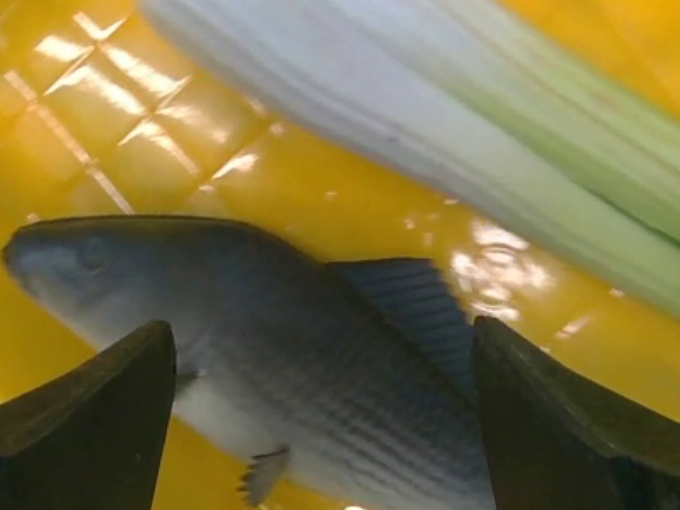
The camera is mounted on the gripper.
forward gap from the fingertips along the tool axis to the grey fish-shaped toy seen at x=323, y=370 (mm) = 9
